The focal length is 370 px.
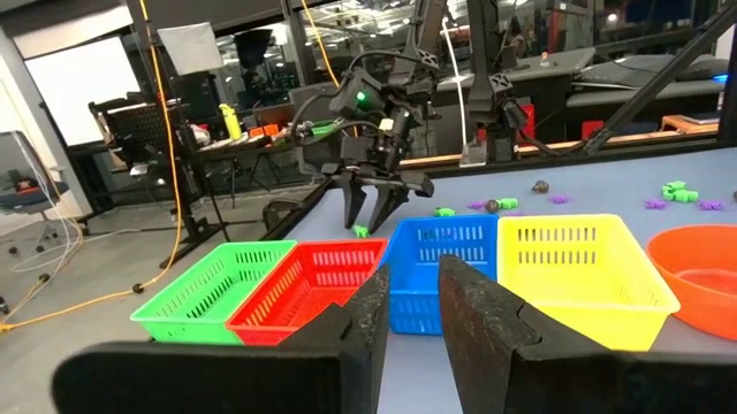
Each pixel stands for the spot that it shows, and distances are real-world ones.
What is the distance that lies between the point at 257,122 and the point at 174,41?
1.113m

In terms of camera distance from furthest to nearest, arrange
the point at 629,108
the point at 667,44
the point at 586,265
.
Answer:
1. the point at 667,44
2. the point at 629,108
3. the point at 586,265

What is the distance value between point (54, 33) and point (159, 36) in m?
1.489

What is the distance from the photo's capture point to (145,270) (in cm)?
263.2

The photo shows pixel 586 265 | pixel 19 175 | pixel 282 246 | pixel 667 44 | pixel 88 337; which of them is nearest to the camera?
pixel 586 265

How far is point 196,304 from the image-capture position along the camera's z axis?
42.4 centimetres

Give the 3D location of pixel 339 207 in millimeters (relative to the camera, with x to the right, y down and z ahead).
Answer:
(-60, -6, 691)

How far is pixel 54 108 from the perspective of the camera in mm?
3555

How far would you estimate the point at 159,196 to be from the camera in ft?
12.318

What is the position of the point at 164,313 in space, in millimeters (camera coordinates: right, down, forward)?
(-216, 107, 384)

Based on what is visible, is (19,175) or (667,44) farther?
(19,175)

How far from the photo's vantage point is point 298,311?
15.95 inches

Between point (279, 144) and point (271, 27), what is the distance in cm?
168.2

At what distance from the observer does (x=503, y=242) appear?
37.0cm

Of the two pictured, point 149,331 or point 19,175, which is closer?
point 149,331

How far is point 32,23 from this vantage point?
11.104ft

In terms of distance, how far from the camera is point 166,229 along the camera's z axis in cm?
341.0

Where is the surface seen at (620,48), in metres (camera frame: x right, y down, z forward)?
(2.085, -1.362, 3.098)

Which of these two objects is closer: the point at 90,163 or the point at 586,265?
the point at 586,265

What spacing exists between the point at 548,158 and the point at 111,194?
14.494 ft

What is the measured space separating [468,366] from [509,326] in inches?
0.72

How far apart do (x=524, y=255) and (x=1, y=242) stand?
186.85 inches

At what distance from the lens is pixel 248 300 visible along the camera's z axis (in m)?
0.343
